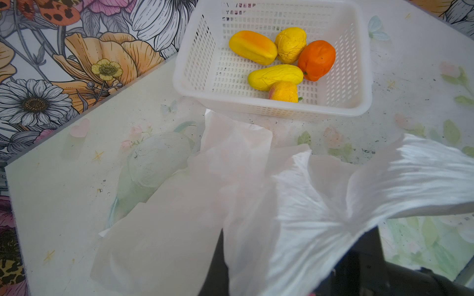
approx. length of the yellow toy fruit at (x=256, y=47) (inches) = 4.8
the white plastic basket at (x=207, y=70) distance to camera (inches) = 16.6
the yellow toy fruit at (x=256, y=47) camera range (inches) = 15.8
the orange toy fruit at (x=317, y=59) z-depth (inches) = 13.8
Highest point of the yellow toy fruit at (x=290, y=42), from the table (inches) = 2.8
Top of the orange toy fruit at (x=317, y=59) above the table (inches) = 3.0
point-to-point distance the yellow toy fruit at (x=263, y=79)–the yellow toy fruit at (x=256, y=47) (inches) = 3.3
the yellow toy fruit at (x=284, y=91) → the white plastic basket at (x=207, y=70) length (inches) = 7.9
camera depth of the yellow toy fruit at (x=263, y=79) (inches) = 14.9
